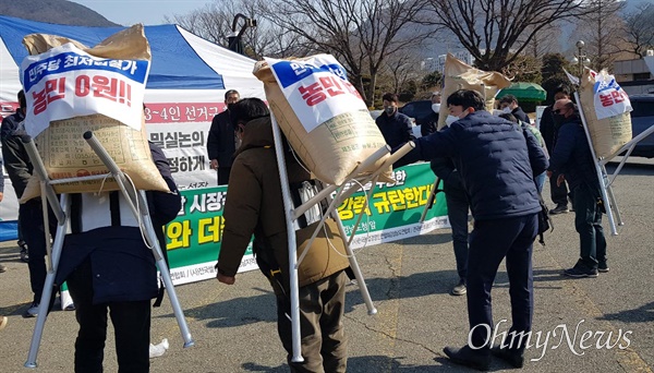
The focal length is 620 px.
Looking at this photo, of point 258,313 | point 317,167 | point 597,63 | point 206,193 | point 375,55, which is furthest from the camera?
point 597,63

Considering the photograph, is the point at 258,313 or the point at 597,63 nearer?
the point at 258,313

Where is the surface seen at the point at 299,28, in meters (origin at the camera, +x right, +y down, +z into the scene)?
(-1.54, -8.73, 34.16)

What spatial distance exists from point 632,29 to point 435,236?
5540cm

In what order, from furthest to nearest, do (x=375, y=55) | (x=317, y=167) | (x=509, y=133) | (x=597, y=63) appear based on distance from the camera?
(x=597, y=63)
(x=375, y=55)
(x=509, y=133)
(x=317, y=167)

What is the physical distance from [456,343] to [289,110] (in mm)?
2487

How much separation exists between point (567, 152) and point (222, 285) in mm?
3641

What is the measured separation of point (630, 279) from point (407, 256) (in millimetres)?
2367

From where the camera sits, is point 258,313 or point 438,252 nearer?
point 258,313

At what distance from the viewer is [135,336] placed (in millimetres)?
2967

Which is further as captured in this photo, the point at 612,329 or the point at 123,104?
the point at 612,329

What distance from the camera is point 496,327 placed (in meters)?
4.76

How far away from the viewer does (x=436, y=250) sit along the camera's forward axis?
745cm

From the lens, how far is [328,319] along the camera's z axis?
133 inches

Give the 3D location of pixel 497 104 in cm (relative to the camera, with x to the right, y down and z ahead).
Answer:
(257, -124, 929)

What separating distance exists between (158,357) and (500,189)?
2659mm

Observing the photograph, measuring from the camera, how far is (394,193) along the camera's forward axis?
799cm

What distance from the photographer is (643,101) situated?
50.7ft

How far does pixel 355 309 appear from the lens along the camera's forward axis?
5332 mm

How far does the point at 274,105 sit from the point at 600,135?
405cm

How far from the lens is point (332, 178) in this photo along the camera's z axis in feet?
8.94

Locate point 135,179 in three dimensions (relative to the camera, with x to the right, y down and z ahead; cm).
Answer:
(-87, -3, 280)

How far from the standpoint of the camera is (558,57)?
4028 cm
